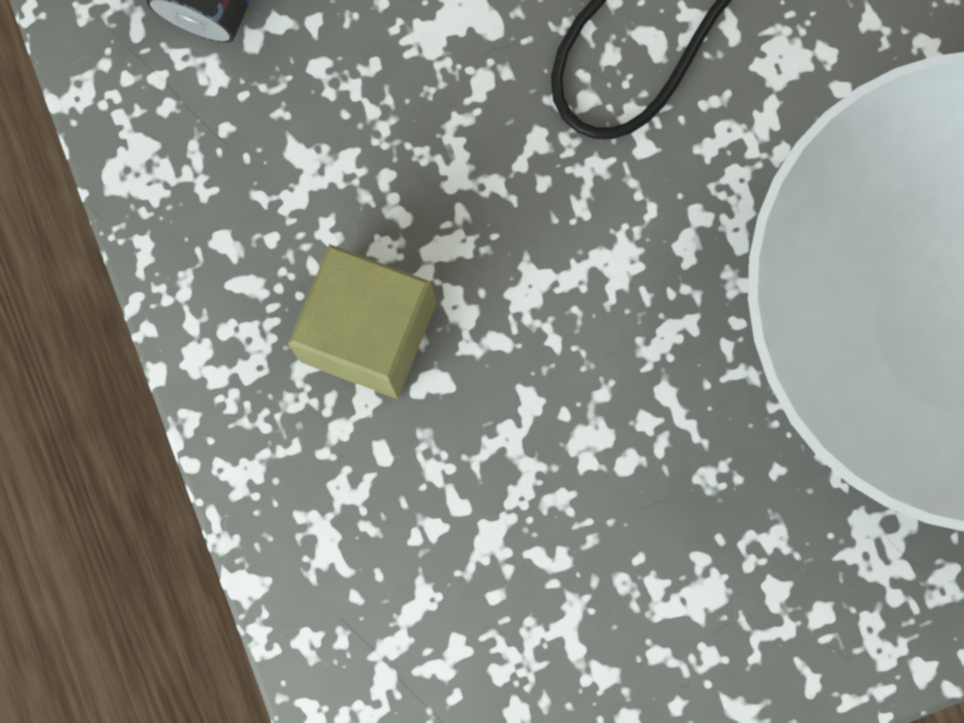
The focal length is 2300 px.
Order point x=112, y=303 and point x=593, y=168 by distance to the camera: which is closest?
Point x=593, y=168

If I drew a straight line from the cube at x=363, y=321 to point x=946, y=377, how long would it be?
0.197 m

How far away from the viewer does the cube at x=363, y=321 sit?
0.756 m

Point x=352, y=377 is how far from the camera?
0.778 m

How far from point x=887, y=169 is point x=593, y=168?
0.101 m

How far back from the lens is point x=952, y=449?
0.769 m

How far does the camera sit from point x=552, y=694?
0.767 m

